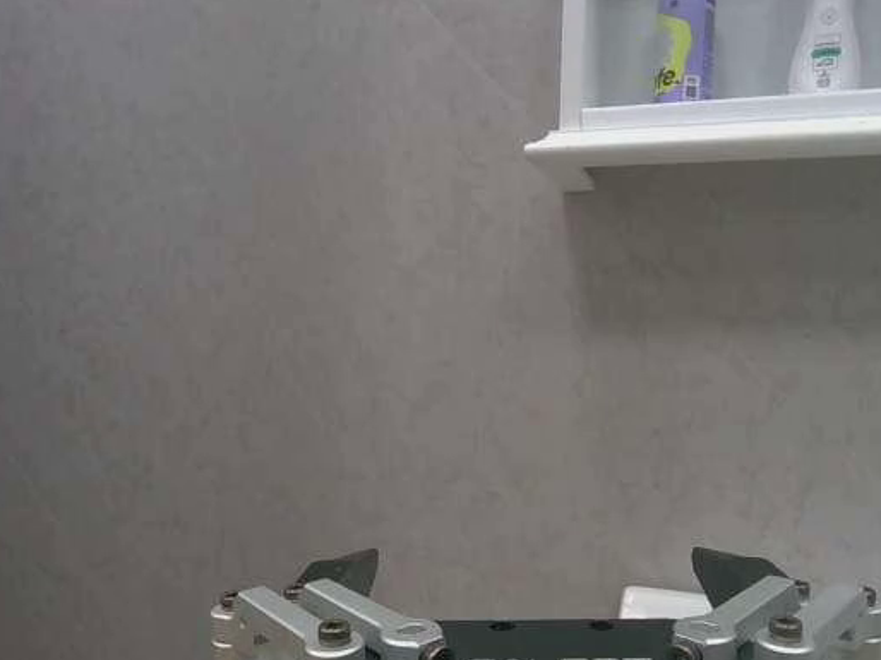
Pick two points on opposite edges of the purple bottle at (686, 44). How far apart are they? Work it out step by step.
Real size ≈ 3.8 cm
Endpoints: (663, 44), (713, 45)
Size in the image = √((713 - 663)² + (45 - 44)²) = 50 px
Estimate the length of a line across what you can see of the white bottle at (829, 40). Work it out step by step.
Real size ≈ 3.9 cm
Endpoints: (801, 40), (857, 40)
Size in the image = 857 - 801 = 56 px
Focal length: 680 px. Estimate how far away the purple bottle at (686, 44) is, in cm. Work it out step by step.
Distance from the camera = focal length × real size / size in the image = 680 × 3.8 / 50 = 51.7 cm
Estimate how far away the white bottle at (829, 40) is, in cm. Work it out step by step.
Distance from the camera = focal length × real size / size in the image = 680 × 3.9 / 56 = 47.4 cm
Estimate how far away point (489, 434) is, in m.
0.668
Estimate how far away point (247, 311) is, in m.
0.740
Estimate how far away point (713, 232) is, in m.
0.580
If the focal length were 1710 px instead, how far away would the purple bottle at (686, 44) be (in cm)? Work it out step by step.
Distance from the camera = focal length × real size / size in the image = 1710 × 3.8 / 50 = 130.0 cm
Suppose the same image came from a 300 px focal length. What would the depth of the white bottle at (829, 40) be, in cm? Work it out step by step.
Distance from the camera = focal length × real size / size in the image = 300 × 3.9 / 56 = 20.9 cm
